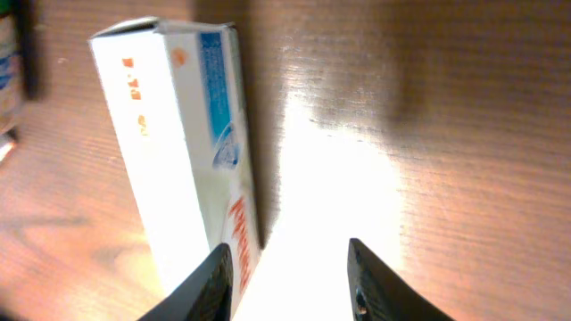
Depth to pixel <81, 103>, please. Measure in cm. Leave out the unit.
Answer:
16.0
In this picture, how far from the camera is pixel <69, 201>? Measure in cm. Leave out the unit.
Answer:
20.3
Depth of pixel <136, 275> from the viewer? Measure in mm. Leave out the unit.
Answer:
216
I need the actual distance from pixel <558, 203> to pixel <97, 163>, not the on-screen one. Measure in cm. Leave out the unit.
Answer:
23.0
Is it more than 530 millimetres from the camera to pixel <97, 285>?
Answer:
nope
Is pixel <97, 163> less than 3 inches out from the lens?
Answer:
nope
